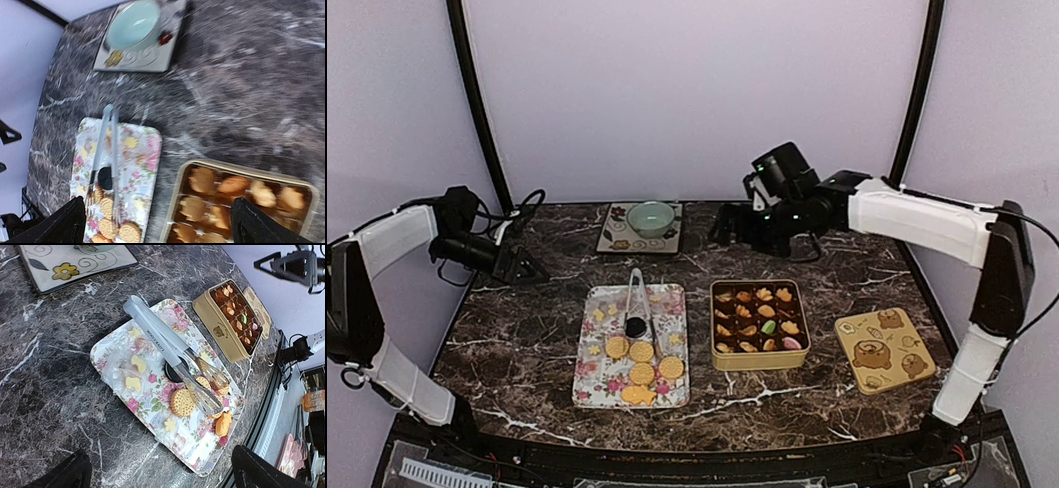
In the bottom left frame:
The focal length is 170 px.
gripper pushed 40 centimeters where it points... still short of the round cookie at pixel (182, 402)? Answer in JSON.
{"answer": false}
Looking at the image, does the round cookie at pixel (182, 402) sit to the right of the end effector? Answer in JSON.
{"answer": true}
